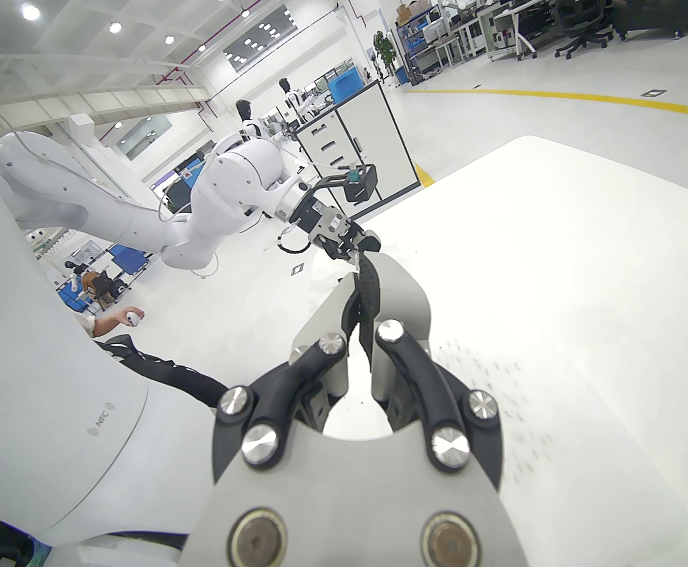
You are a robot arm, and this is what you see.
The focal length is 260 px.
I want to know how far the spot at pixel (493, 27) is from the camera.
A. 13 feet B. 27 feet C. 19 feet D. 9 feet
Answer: A
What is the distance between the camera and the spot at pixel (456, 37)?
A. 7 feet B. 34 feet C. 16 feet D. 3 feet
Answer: C
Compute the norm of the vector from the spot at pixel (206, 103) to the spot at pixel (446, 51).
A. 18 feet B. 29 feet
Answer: A
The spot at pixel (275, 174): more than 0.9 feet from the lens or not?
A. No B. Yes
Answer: B
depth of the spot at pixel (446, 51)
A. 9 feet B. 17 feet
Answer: B
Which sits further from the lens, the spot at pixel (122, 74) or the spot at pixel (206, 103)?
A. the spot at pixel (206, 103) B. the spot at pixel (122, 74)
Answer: A
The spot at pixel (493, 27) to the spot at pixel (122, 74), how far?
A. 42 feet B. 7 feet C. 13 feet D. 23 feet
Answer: D
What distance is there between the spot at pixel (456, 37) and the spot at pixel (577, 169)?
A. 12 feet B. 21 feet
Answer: B
